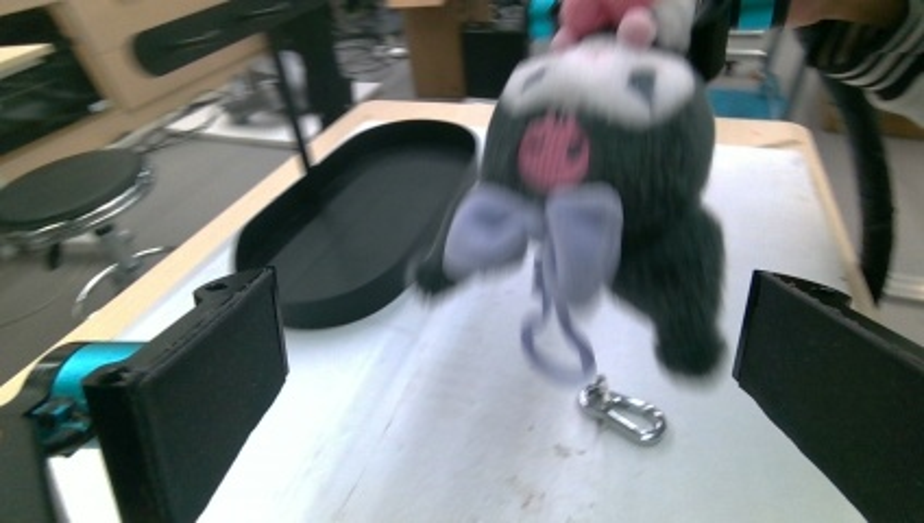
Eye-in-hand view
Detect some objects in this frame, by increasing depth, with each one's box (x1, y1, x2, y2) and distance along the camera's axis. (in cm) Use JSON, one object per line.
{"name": "metal carabiner clip", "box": [578, 375, 667, 445], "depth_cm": 27.3}
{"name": "black oval tray", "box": [233, 120, 477, 329], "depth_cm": 42.5}
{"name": "black round stool", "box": [0, 148, 170, 318], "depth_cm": 95.3}
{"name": "cardboard box", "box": [388, 0, 493, 98], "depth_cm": 213.2}

